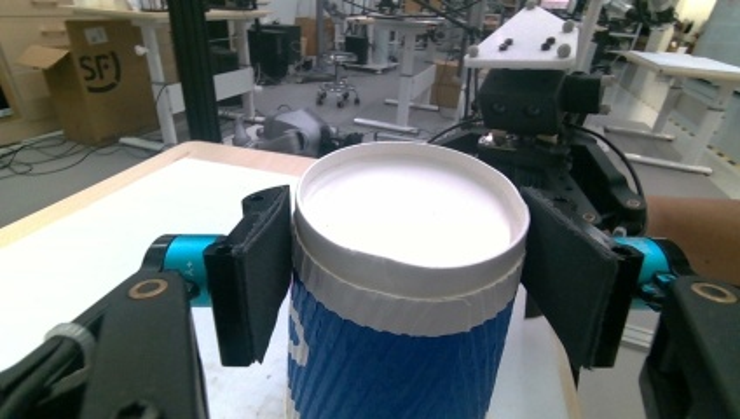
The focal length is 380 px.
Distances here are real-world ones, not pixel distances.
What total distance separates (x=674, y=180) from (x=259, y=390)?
9.384ft

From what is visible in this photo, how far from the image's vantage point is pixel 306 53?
15.712ft

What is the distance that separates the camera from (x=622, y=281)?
0.07m

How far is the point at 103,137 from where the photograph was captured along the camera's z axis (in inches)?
85.80

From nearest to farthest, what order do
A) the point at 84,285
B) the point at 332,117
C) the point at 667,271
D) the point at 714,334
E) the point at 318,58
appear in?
1. the point at 714,334
2. the point at 667,271
3. the point at 84,285
4. the point at 332,117
5. the point at 318,58

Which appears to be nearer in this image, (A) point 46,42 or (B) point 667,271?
(B) point 667,271

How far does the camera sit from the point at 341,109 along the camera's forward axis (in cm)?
318.9

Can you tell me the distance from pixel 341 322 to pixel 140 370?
0.04 meters

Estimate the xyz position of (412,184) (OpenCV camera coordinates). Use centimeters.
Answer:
(1.2, -0.7, 10.8)

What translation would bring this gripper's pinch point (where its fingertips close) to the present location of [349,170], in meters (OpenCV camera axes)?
(-0.016, -0.013, 0.000)

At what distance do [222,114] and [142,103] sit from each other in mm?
505

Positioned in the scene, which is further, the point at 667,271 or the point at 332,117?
the point at 332,117

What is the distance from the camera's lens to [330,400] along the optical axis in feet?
0.30

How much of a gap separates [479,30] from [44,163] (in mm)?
2223

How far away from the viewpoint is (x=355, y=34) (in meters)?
4.77

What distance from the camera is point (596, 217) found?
167mm

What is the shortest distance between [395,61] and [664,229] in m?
5.41

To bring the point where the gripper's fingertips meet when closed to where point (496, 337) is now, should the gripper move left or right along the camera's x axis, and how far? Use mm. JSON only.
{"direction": "right", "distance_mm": 20}

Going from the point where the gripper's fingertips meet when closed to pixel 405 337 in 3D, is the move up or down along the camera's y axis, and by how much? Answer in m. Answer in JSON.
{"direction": "down", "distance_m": 0.025}

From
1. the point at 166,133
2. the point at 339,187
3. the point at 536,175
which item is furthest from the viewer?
the point at 166,133

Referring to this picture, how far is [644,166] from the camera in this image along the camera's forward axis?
8.140 feet

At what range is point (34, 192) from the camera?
1.69 m

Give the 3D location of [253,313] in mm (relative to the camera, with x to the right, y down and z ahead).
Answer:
(-24, 21, 77)

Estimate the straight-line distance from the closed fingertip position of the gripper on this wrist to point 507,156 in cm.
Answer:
12.0

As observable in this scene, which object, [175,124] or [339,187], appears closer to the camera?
[339,187]

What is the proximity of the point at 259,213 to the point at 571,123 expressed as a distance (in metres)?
0.18

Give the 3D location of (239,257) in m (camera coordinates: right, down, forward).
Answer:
(-0.025, 0.009, 0.072)
